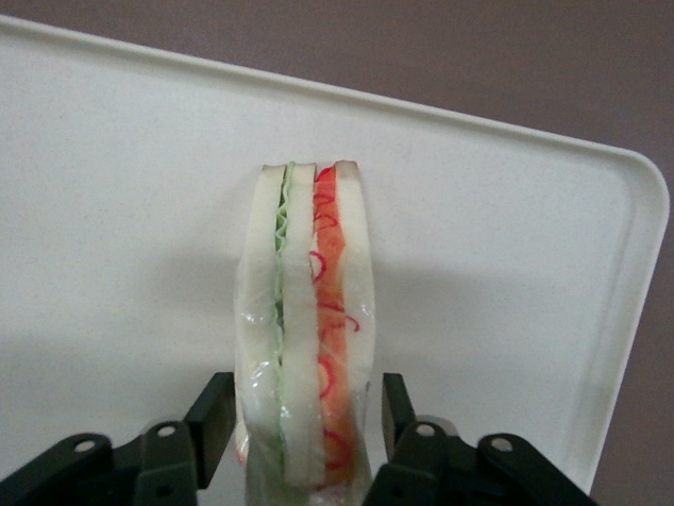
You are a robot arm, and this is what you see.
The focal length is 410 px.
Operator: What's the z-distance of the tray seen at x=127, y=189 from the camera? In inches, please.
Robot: ~7.7 in
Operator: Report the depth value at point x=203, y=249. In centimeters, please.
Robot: ~20.3 cm
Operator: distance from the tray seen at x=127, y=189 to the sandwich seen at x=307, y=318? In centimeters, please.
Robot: ~11.6 cm
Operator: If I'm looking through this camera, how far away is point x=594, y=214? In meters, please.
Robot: ~0.219 m
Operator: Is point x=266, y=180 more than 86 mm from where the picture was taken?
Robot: yes
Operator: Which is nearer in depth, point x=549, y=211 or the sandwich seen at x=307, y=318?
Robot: the sandwich seen at x=307, y=318
